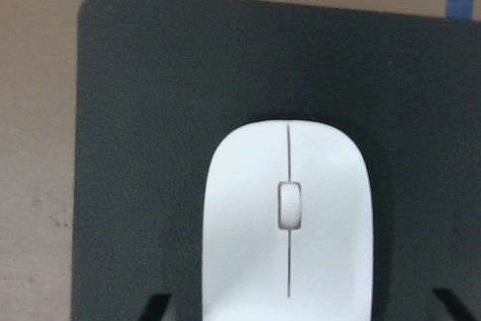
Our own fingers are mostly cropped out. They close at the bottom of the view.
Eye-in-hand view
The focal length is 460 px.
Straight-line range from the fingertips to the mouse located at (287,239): 2.6cm.
